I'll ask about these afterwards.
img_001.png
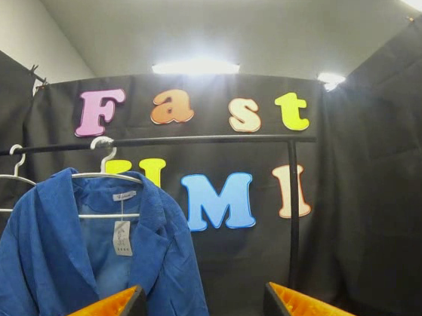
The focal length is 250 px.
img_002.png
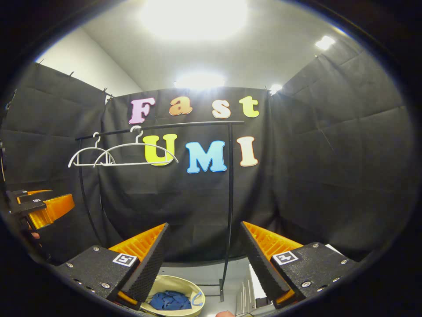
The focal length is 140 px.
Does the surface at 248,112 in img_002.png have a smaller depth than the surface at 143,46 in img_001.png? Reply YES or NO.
YES.
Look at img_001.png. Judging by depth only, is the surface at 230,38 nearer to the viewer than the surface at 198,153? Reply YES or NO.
NO.
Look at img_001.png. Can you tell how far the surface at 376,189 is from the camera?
82 centimeters.
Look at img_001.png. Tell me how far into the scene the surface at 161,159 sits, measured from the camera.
113 centimeters.
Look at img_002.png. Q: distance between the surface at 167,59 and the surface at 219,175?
242 centimeters.
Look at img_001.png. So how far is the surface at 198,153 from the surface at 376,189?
84 centimeters.
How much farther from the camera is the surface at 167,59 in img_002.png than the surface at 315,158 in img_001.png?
68 centimeters.
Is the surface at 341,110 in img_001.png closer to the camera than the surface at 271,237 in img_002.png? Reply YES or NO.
NO.
